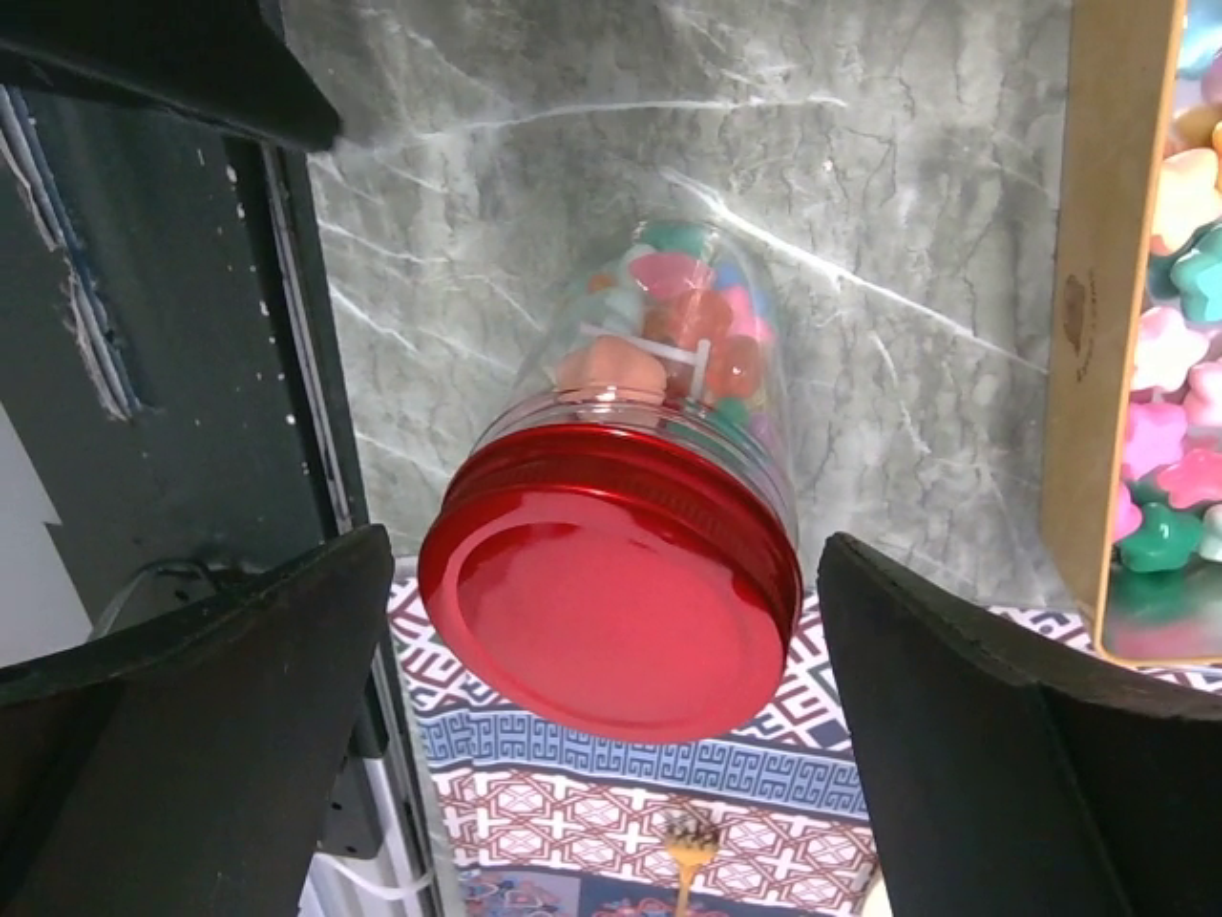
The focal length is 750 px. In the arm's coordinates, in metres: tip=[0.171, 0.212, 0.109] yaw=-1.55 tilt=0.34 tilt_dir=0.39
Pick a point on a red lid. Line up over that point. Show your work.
Red lid: at (608, 577)
Going straight down, the gripper lands at: (598, 548)
Gap right in the image ≈ 0.005 m
Gap up in the image ≈ 0.012 m (measured parallel to the ground, though from here the point appears below the landing spot)
Image right, in the arm's axes = (cos(yaw), sin(yaw)) = (cos(-1.55), sin(-1.55)) = (0.021, -1.000)
Image up, in the arm's axes = (-sin(yaw), cos(yaw)) = (1.000, 0.021)
Move = gap right × image right + gap up × image up = 0.005 × (0.021, -1.000) + 0.012 × (1.000, 0.021) = (0.012, -0.005) m
New position = tip + move = (0.171, 0.212) + (0.012, -0.005) = (0.183, 0.207) m
Length of the move = √(0.012² + (-0.005)²) = 0.013 m
Lined up before the move (within 0.02 m)? 0.013 < 0.02, so yes
